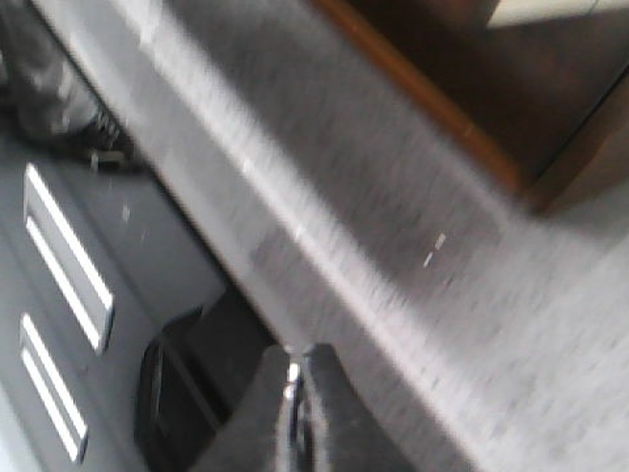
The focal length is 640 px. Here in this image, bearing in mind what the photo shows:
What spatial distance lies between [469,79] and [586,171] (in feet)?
0.23

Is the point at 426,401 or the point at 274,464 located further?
the point at 426,401

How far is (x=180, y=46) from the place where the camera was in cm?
31.7

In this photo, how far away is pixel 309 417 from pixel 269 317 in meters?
0.20

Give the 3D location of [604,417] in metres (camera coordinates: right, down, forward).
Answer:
(0.108, 0.067, 0.245)

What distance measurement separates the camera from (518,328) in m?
0.26

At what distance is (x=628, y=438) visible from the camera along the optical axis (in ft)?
0.79

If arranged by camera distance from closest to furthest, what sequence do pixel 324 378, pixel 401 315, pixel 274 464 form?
pixel 274 464 → pixel 324 378 → pixel 401 315

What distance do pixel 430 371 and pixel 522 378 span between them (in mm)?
39

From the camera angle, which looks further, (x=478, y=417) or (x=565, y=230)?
(x=565, y=230)

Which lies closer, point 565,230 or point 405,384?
point 405,384

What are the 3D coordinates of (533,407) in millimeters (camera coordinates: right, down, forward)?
(80, 62, 238)

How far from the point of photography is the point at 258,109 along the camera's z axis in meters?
0.30

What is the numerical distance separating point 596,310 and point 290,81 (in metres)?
0.18

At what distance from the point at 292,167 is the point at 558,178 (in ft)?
0.41

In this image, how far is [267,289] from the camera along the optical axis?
281 millimetres

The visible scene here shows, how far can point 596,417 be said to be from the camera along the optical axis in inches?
9.60

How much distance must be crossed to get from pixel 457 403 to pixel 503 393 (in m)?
0.02

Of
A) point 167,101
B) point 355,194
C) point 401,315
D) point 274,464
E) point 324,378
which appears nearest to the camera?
point 274,464

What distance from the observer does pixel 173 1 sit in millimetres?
340

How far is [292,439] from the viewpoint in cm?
8.5

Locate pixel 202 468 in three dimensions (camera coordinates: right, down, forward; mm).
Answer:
(-13, 27, 76)

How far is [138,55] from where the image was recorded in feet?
1.05
